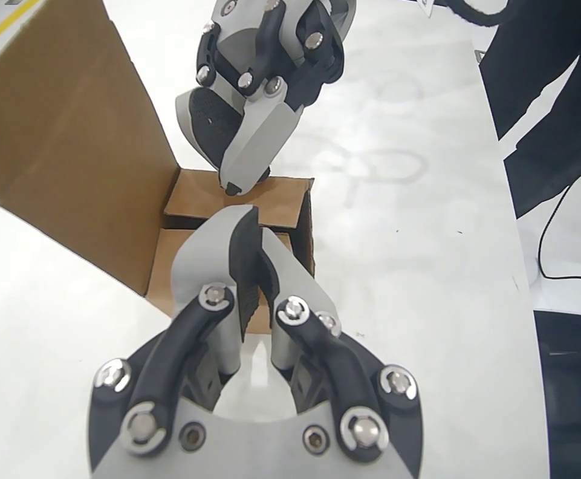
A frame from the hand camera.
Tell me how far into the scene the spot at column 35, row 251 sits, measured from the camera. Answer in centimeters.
About 21.1 centimeters from the camera.
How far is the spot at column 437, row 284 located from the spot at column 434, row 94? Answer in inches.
About 9.1 inches, straight-line.
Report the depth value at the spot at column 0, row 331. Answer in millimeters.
That's 182 millimeters.
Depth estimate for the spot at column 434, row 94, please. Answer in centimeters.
That's 34.0 centimeters.
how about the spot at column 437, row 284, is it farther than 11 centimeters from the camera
yep
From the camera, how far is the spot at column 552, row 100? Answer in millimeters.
It's 1517 millimeters away.
